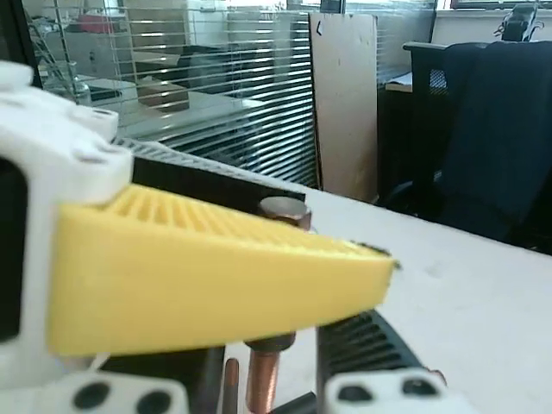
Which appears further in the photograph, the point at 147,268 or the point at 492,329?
the point at 492,329

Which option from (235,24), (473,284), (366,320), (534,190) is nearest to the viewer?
(366,320)

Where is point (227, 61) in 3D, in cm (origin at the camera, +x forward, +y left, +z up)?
(123.5, 18.0, 46.2)

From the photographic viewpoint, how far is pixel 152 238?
2.66 inches

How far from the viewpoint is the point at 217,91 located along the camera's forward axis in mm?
1232

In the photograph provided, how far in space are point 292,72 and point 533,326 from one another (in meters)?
1.317

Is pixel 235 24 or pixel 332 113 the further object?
pixel 332 113

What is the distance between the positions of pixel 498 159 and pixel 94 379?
1.793ft

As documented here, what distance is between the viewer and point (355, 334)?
0.096 m

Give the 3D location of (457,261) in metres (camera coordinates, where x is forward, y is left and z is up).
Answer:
(0.441, -0.196, -0.061)

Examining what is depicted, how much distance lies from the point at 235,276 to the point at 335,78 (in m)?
1.659

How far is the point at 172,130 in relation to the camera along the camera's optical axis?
3.605ft

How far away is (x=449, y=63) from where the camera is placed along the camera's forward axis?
0.543 metres

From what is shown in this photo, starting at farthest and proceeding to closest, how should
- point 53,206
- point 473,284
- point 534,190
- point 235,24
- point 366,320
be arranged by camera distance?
1. point 235,24
2. point 534,190
3. point 473,284
4. point 366,320
5. point 53,206

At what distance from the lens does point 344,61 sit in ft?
5.445

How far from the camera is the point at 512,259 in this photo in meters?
0.450

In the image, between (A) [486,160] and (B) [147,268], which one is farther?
(A) [486,160]

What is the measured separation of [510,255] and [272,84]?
112.7 cm

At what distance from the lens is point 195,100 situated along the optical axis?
1172mm

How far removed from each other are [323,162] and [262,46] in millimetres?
553

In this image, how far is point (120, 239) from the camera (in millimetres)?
65

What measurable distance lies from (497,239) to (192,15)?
983mm

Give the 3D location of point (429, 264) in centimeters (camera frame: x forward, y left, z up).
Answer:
(43.5, -16.3, -6.3)
